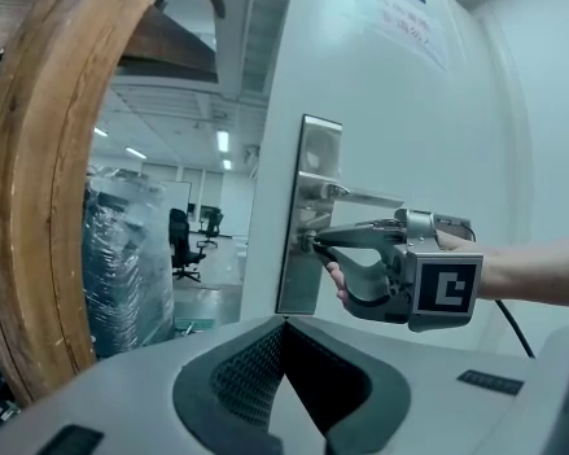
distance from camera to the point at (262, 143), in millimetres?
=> 264 mm
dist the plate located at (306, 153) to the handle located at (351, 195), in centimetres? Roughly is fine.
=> 9 cm
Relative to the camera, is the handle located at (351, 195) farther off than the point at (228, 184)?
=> no
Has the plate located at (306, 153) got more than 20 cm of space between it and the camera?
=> yes
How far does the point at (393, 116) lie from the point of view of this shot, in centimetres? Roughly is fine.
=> 31 cm
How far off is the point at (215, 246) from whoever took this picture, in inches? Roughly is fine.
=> 139 in
